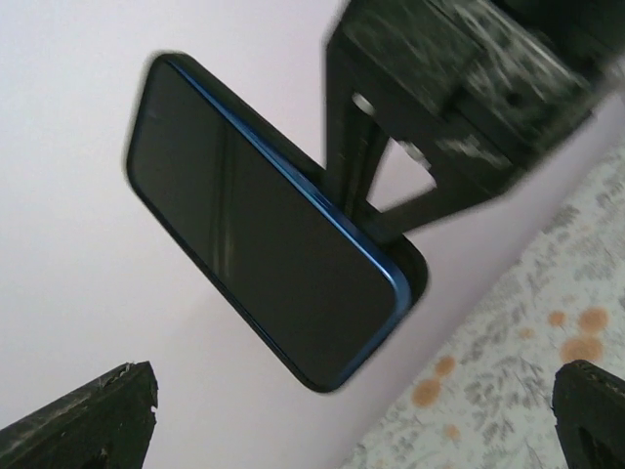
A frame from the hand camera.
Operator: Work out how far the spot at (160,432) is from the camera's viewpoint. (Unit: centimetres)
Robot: 45.1 cm.
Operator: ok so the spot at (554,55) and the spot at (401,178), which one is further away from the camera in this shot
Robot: The spot at (401,178).
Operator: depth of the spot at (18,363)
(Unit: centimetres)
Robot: 40.1 cm.
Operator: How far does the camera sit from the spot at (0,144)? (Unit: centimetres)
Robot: 37.5 cm.
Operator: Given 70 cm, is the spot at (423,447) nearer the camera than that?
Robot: Yes.
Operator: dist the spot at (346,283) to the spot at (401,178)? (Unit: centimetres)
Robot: 36.9 cm.
